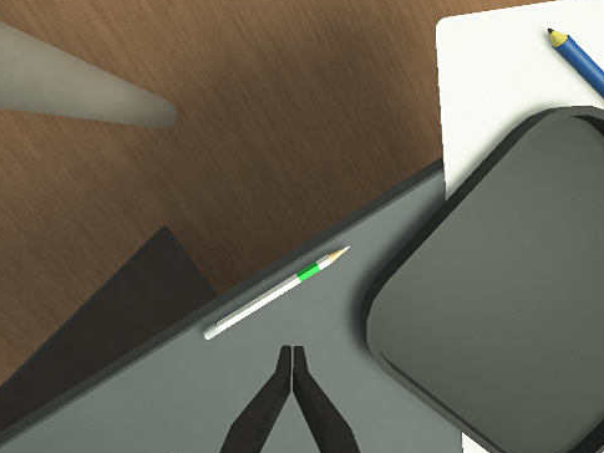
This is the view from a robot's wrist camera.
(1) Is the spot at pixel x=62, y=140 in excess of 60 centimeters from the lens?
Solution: yes
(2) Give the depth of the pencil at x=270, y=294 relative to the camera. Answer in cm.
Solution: 26.1 centimeters
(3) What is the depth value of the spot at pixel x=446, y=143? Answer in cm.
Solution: 25.9 centimeters
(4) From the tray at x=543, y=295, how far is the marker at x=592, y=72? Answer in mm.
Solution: 186 millimeters
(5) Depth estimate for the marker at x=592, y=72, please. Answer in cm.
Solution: 25.2 centimeters
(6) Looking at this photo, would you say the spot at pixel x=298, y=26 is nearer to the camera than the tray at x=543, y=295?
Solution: no
